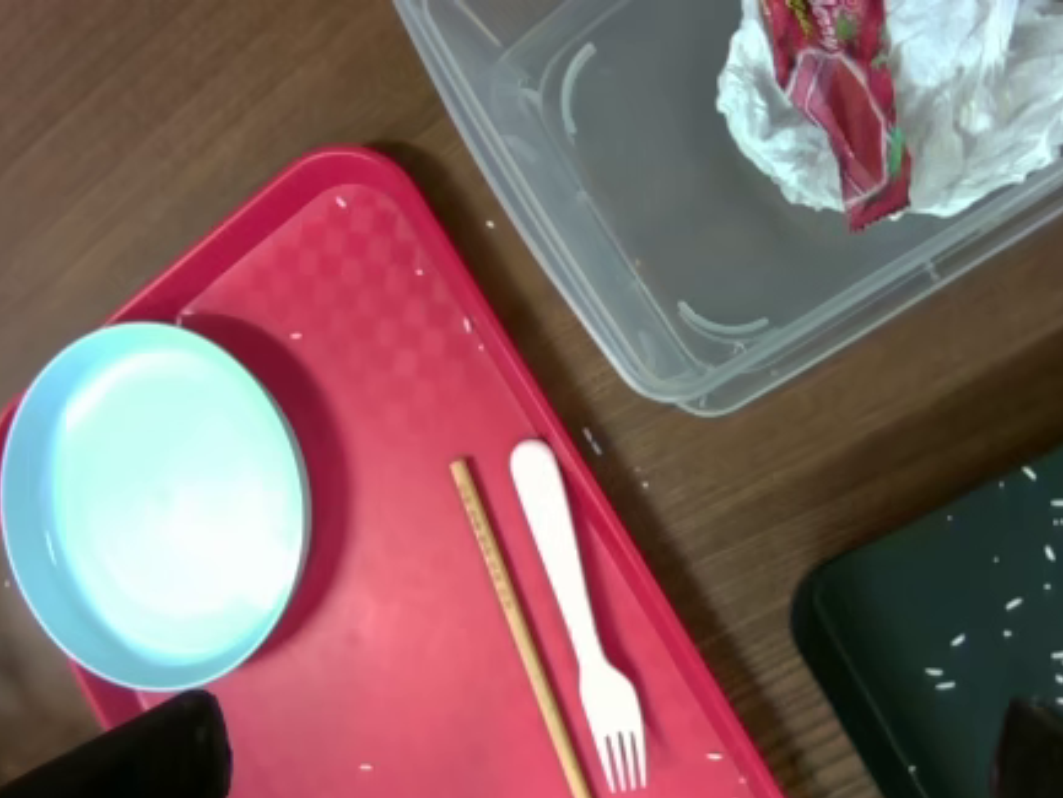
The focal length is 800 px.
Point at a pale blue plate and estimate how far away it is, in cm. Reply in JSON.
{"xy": [155, 514], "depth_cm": 41.6}
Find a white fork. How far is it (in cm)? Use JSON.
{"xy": [607, 696], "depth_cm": 35.6}
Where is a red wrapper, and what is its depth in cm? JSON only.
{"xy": [858, 87], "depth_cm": 28.8}
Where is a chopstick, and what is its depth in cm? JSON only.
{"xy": [460, 465], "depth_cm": 37.2}
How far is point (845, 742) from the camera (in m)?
0.342
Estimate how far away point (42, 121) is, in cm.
43.1
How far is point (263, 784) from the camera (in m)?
0.408
